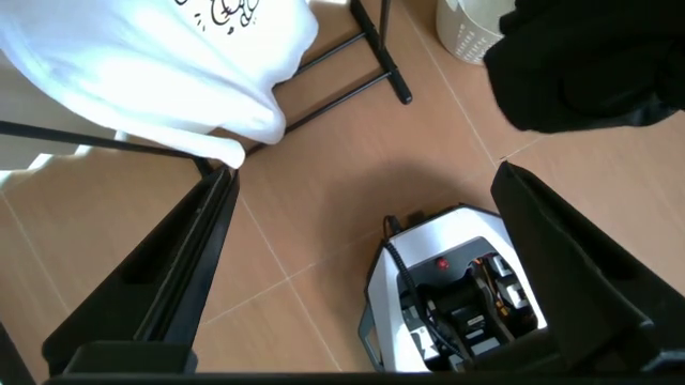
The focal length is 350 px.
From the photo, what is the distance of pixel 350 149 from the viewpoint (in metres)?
1.24

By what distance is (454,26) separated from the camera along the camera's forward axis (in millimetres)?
992

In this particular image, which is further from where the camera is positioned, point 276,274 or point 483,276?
point 276,274

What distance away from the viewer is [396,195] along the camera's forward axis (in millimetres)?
1232

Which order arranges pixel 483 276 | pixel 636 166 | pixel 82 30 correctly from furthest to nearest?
pixel 636 166 → pixel 483 276 → pixel 82 30

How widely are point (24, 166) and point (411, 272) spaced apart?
142.3cm

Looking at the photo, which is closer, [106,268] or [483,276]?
[483,276]

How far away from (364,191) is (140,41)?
3.110ft

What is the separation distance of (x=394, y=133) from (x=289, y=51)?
1.704 feet

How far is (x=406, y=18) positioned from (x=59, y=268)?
157.6cm

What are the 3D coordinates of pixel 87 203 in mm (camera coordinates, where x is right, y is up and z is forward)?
(-957, -39, 1306)

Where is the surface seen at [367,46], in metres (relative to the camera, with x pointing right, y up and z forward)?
(0.095, 0.516, 1.223)

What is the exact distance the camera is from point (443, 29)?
109.2 cm

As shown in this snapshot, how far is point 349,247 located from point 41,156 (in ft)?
4.04

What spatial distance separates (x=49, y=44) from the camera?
25.4cm

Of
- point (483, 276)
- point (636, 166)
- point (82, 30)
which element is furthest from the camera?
point (636, 166)

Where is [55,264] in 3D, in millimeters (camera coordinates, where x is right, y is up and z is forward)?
(-1080, -270, 1305)

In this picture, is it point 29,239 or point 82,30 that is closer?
point 82,30

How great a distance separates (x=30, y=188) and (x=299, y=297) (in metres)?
1.11

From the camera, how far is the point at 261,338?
4.192 feet

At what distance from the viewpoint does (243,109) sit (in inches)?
20.49

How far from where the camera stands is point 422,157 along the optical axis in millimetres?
1221

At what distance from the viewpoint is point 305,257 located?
126.4 cm
